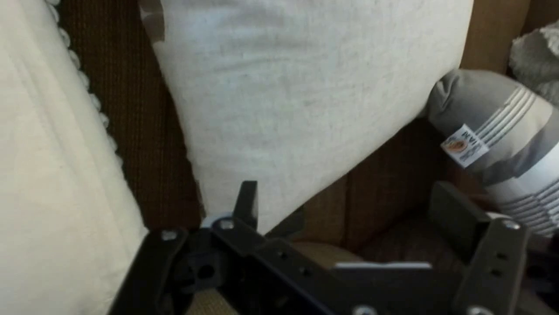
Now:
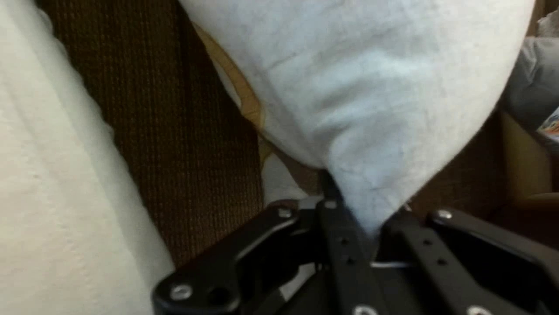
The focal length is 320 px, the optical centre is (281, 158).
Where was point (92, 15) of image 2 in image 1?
[100, 25]
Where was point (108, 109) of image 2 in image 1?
[106, 98]
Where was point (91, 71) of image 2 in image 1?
[95, 68]
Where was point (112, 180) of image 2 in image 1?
[104, 165]
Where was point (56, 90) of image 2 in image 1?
[74, 112]
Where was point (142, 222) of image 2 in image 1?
[121, 191]
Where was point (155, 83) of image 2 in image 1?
[144, 81]
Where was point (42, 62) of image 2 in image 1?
[67, 94]
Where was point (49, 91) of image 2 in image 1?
[70, 113]
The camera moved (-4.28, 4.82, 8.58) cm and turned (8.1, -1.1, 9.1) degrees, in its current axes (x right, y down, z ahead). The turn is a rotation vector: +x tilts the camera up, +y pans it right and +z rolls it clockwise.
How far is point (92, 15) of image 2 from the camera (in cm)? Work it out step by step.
Same point in image 1: (100, 25)
Lens distortion: small
Without the rotation = (100, 25) rotated by (-8.1, 1.1, -9.1) degrees = (101, 104)
Disparity in y = 104 - 15 = 89 px
Pixels from centre = 104 - 158 = -54 px
Depth = (focal length × move down - pixels from centre × move ahead) / disparity = (320 × 4.82 - (-54) × 8.58) / 89 = (1542.4 - (-463.32)) / 89 = 2005.72 / 89 = 22.5 cm
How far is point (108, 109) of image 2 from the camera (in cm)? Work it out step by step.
Same point in image 1: (106, 98)
Lens distortion: small
Without the rotation = (106, 98) rotated by (-8.1, 1.1, -9.1) degrees = (112, 171)
Disparity in y = 171 - 109 = 62 px
Pixels from centre = 171 - 158 = 13 px
Depth = (focal length × move down - pixels from centre × move ahead) / disparity = (320 × 4.82 - 13 × 8.58) / 62 = (1542.4 - 111.54) / 62 = 1430.86 / 62 = 23.1 cm
